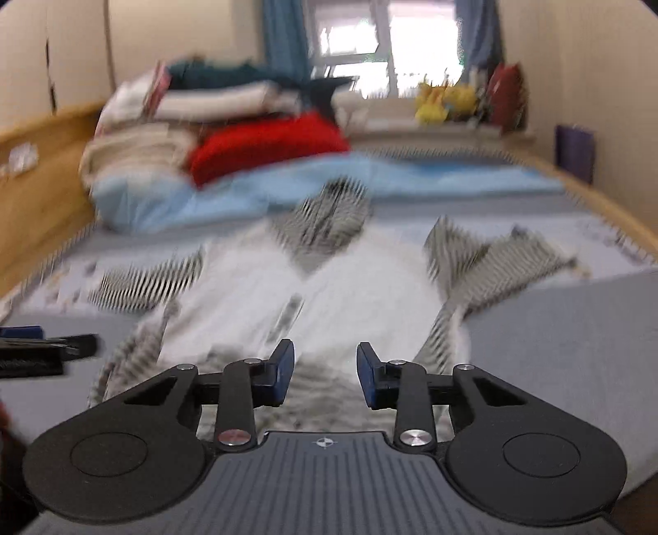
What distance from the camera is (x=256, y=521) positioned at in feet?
0.117

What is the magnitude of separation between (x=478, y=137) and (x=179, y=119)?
133.6cm

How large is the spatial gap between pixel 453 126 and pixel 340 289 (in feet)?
3.934

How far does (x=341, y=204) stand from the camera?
778 mm

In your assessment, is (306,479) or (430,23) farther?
(430,23)

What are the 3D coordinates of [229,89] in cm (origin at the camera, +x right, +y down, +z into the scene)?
(-36.7, -70.7, 96.9)

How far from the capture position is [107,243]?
0.916 m

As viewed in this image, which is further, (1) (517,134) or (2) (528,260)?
(1) (517,134)

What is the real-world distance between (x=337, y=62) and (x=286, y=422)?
7.443 ft

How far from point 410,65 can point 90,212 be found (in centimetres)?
221.2

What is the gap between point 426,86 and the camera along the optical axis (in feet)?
4.391

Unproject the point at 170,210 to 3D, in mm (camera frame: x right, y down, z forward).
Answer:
(-545, -234, 966)

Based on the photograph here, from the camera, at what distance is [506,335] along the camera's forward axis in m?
0.384

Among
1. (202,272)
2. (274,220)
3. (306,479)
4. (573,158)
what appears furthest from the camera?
(573,158)

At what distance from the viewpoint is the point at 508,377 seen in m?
0.325

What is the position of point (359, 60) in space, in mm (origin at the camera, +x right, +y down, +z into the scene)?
(238, -1545, 1805)

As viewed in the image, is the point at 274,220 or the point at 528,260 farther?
the point at 274,220

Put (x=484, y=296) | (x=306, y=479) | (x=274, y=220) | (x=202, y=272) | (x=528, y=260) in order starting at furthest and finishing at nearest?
(x=274, y=220)
(x=202, y=272)
(x=528, y=260)
(x=484, y=296)
(x=306, y=479)

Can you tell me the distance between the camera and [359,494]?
0.042m

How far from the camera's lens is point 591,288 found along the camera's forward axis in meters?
0.421

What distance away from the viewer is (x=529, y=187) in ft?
2.759

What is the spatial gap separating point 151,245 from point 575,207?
4.380 feet

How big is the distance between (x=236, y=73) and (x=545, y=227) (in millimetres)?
1178
